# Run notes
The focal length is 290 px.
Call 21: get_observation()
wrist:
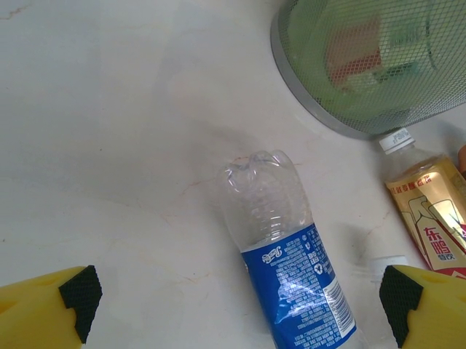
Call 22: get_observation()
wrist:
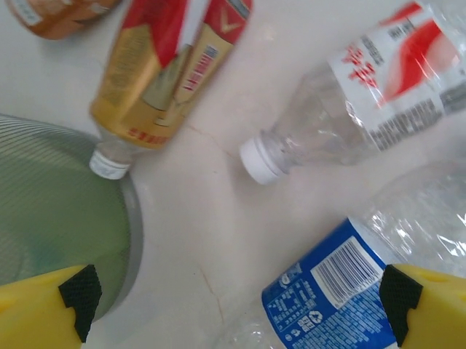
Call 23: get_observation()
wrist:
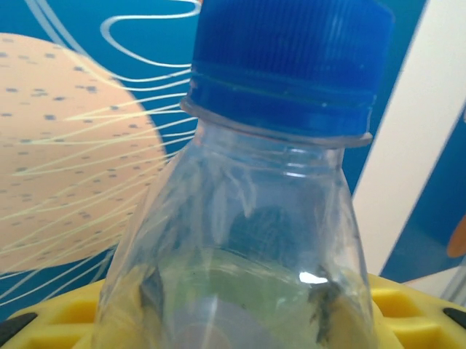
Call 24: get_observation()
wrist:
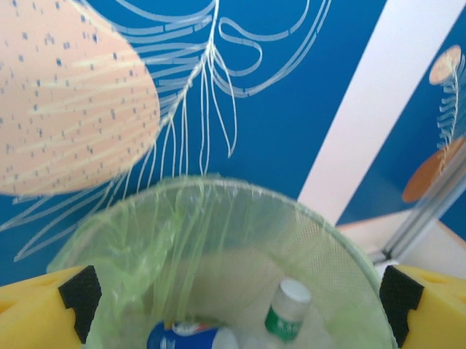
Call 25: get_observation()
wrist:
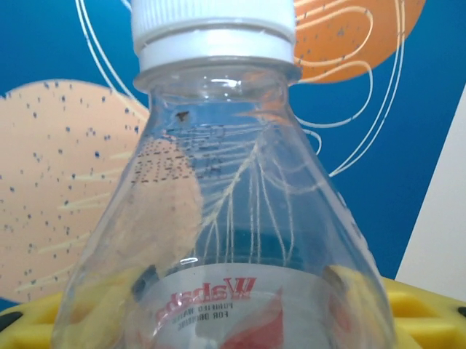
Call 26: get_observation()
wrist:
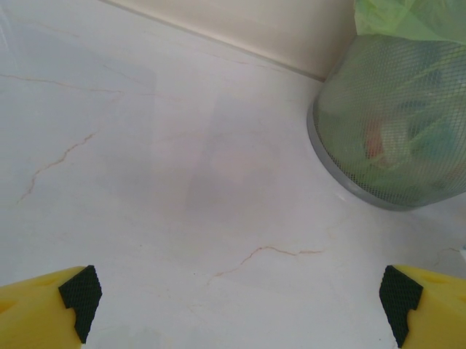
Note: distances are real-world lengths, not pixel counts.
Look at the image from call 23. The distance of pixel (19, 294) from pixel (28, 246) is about 48 millimetres.
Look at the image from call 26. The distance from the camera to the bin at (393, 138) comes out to 275 millimetres.
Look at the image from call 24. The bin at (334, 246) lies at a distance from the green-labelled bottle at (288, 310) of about 86 millimetres.
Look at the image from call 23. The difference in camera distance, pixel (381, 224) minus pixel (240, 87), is 307 millimetres.
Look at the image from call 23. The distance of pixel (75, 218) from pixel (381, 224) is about 360 millimetres.
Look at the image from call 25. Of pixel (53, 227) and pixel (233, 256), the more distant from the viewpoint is pixel (53, 227).
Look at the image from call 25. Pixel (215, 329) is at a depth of 66 millimetres.
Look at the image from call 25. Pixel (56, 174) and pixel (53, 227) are 40 millimetres apart.
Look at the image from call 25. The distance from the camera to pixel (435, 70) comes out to 233 millimetres.
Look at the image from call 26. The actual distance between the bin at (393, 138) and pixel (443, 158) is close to 45 millimetres.
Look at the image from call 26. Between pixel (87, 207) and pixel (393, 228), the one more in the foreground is pixel (87, 207).
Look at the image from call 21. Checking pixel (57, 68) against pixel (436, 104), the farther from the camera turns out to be pixel (436, 104).
